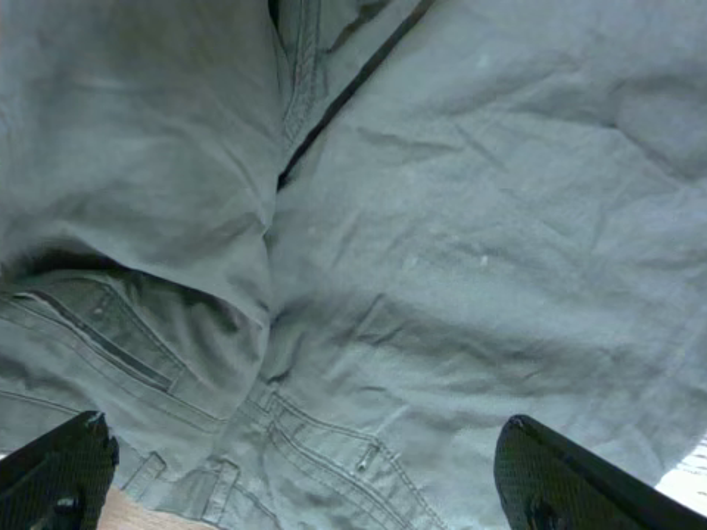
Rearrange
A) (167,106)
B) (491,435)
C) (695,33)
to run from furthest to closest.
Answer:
(167,106), (491,435), (695,33)

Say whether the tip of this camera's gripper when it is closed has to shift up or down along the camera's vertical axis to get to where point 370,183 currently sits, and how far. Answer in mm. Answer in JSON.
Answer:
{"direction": "up", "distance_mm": 81}

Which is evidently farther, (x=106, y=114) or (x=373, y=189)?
(x=106, y=114)

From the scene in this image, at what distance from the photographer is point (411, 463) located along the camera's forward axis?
285mm

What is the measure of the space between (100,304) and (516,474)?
0.818ft

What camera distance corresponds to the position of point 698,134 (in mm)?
236

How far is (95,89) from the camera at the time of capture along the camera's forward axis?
0.305m

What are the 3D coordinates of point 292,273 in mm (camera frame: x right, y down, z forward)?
(-38, 5, 289)

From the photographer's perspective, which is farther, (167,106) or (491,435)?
(167,106)

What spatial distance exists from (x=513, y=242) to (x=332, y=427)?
15.1 cm

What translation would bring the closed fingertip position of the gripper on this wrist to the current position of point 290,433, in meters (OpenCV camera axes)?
(-0.030, 0.072, 0.206)

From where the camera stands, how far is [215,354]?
29.0cm

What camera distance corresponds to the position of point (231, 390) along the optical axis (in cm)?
29.5

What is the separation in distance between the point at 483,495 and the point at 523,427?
0.217m

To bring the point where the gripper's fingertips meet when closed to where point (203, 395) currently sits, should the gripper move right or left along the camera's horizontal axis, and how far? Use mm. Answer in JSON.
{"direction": "left", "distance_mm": 81}

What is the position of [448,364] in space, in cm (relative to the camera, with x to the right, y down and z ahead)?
(5.2, 5.5, 27.4)

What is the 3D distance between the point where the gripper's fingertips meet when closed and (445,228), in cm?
18.9

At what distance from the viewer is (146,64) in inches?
11.59

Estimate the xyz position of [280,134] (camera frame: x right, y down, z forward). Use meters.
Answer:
(-0.044, -0.077, 0.280)

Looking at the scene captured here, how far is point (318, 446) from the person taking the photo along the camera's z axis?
0.974 feet

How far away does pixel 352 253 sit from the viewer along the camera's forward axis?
0.916 ft

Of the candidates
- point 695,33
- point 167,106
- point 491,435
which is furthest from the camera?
point 167,106

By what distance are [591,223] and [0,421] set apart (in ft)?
1.106

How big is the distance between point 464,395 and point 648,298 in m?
0.103

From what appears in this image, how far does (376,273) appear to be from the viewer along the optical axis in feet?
0.909

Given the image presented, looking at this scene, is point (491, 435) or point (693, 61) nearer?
point (693, 61)

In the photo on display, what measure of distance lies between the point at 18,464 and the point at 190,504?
11.77 inches
